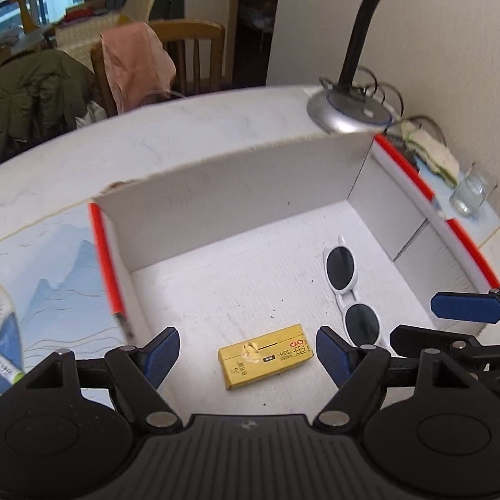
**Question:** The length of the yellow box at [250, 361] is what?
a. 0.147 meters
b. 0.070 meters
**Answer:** b.

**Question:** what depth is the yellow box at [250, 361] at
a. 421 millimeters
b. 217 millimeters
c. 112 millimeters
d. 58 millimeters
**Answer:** b.

